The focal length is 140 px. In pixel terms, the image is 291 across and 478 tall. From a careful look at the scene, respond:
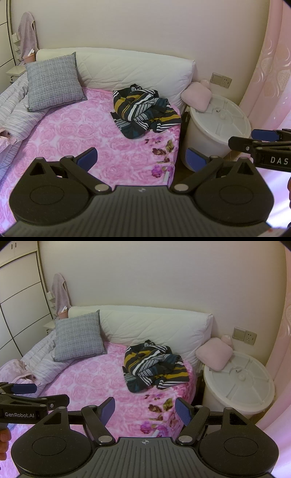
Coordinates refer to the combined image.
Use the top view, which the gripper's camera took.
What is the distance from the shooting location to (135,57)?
33.75 inches

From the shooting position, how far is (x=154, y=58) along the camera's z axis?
2.757 ft

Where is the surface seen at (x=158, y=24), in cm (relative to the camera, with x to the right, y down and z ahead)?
(11.5, -61.2, 76.4)

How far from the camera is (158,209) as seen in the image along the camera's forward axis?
4.7 centimetres

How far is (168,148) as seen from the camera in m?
0.64

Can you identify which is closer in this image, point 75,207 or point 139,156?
point 75,207

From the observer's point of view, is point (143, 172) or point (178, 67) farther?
point (178, 67)

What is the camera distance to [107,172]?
0.54 metres

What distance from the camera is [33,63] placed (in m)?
0.73

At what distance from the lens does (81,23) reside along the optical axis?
832mm

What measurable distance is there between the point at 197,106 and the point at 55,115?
3.091 ft

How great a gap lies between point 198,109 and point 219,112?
191 millimetres

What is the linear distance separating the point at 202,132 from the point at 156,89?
1.306ft

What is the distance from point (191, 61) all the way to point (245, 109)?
554 millimetres

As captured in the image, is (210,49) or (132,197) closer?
(132,197)

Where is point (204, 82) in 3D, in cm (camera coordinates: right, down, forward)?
(46.9, -24.5, 92.0)

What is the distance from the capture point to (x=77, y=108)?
848 mm
